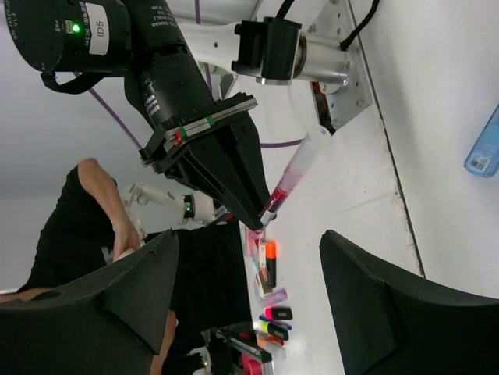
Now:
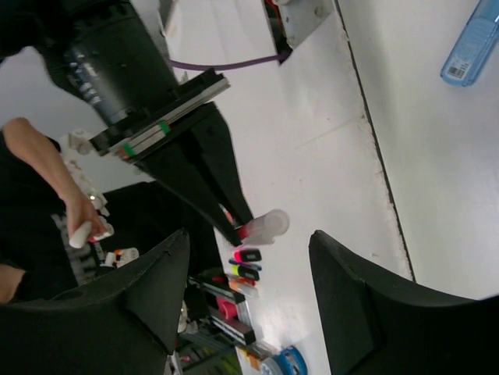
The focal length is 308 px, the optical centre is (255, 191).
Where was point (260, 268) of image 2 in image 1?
[289, 327]
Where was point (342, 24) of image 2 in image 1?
[380, 114]
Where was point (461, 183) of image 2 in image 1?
[487, 262]
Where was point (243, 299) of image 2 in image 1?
[270, 359]
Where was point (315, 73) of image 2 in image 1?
[354, 151]
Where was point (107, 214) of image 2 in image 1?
hidden
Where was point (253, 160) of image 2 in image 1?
[292, 221]
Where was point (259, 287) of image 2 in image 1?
[287, 347]
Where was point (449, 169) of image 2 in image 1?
[475, 248]
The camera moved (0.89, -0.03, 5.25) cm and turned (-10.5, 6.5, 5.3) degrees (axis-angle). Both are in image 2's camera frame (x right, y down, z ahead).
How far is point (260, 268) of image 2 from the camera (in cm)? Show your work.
Same point in image 1: (289, 327)
Lens distortion: small
Corrected for the turn = (289, 327) rotated by (10.5, -6.5, -5.3) degrees = (262, 261)
Disparity in y = 261 - 268 = -7 px, too small to triangulate
Estimated depth: about 66.5 cm
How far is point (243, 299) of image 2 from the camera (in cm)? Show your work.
Same point in image 1: (270, 359)
Lens distortion: small
Corrected for the turn = (270, 359) rotated by (10.5, -6.5, -5.3) degrees = (247, 291)
Disparity in y = 291 - 299 = -8 px, too small to triangulate
Estimated depth: about 77.5 cm
